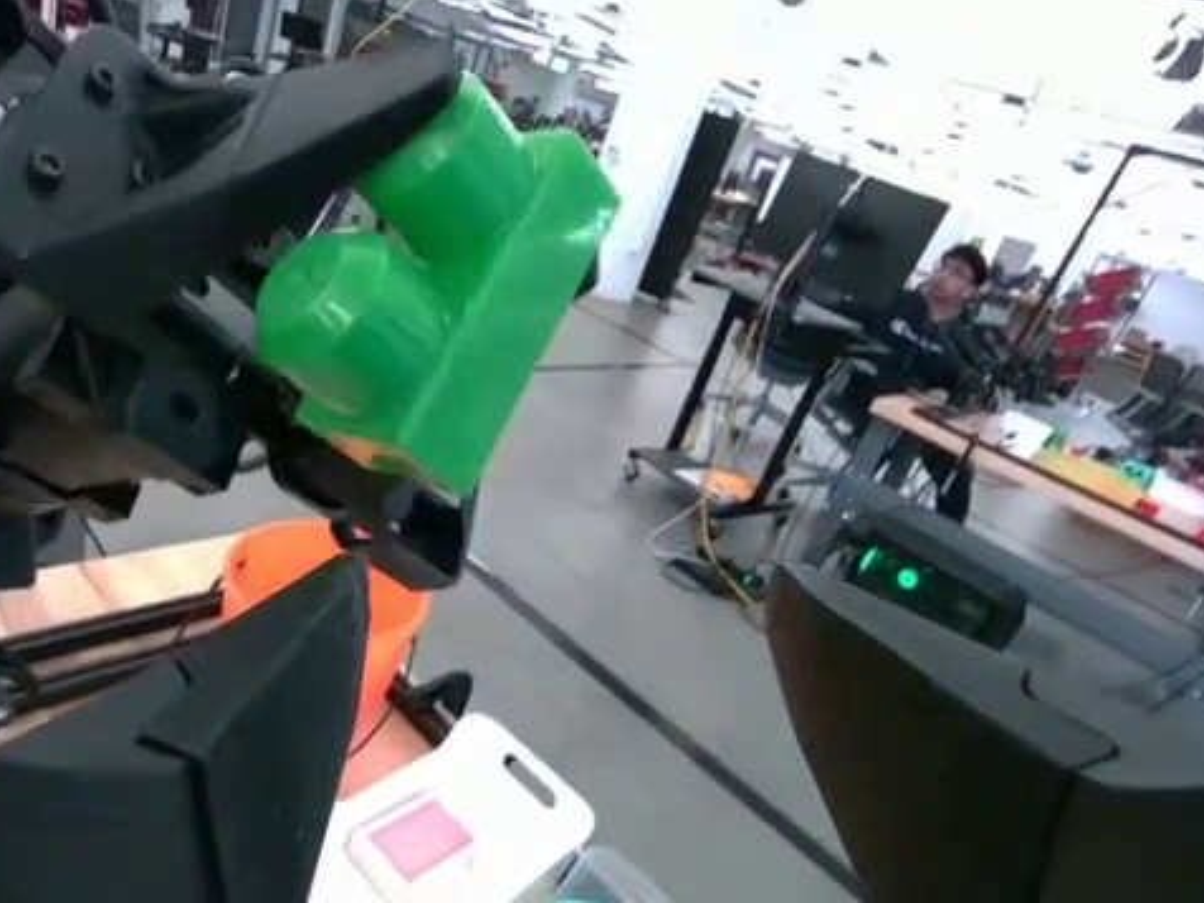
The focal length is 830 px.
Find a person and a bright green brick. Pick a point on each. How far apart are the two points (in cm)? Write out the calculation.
Person: at (937, 284), depth ~ 329.2 cm
Bright green brick: at (431, 271), depth ~ 13.7 cm
Difference in the image plane ~ 190.9 cm
Depth difference = 329.2 - 13.7 = 315.5 cm
Straight-line distance = sqrt(difference in the image plane**2 + depth difference**2) = sqrt(190.9**2 + 315.5**2) = 368.8 cm
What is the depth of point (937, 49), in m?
4.801
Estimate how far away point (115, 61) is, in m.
0.152
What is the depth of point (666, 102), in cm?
582.6
